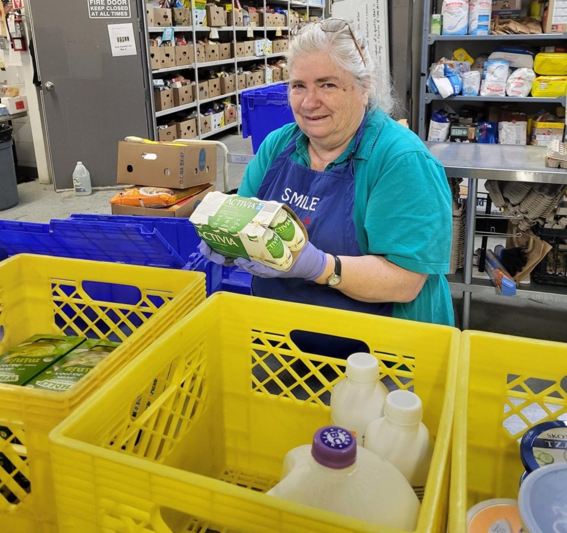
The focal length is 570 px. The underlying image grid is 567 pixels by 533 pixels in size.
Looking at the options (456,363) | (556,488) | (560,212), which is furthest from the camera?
(560,212)

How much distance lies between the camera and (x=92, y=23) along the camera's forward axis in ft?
18.3

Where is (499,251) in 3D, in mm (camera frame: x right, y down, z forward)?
(1253, -89, 3297)

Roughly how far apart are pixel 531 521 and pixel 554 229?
8.65 feet

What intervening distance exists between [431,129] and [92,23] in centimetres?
347

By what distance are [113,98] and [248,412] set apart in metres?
5.46

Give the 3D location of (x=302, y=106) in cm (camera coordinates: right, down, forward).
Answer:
(5, -45, 159)

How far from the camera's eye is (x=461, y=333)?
2.90 feet

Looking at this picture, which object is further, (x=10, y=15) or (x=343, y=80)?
(x=10, y=15)

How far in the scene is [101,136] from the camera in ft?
19.5

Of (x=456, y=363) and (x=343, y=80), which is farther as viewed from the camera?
(x=343, y=80)

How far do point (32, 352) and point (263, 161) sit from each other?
3.04 feet

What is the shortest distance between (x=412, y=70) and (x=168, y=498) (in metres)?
4.57

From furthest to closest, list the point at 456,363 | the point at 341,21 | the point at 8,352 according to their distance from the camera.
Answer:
the point at 341,21
the point at 8,352
the point at 456,363

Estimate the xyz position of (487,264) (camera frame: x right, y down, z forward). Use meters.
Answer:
(1.15, -0.01, 3.20)

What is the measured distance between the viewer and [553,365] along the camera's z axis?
852mm

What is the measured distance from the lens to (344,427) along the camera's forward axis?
35.8 inches

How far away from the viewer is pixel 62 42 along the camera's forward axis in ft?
18.4

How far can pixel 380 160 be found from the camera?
4.94ft

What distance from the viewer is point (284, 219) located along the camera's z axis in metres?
1.02

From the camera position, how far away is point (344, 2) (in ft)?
13.4

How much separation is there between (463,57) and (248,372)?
438 cm

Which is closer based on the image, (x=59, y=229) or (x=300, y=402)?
(x=300, y=402)
